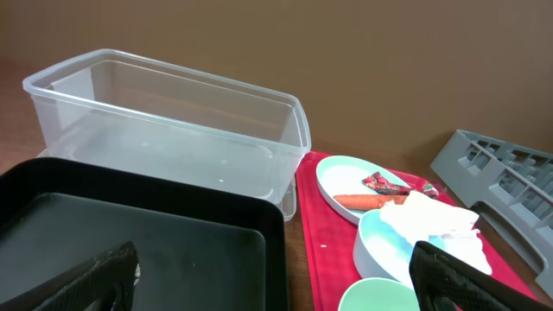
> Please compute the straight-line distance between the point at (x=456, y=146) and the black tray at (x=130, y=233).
63.4 centimeters
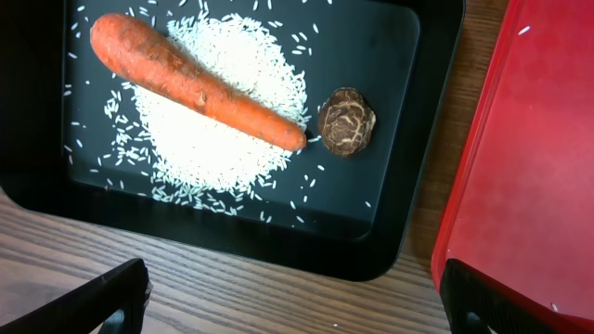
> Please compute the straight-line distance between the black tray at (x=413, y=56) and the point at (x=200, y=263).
22.1 centimeters
